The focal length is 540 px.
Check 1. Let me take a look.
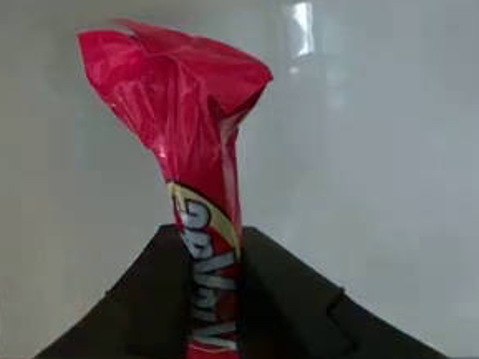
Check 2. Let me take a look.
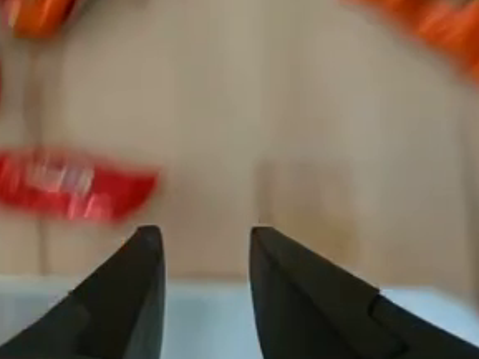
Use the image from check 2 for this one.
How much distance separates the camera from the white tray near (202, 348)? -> ~239 millimetres
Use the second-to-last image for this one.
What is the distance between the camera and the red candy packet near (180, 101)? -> ~87 millimetres
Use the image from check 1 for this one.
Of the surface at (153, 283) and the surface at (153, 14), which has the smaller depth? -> the surface at (153, 283)
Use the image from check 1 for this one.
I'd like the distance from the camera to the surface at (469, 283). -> ~203 millimetres
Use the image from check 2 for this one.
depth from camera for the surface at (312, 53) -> ~247 millimetres
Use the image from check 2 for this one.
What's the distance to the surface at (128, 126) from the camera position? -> ~248 millimetres
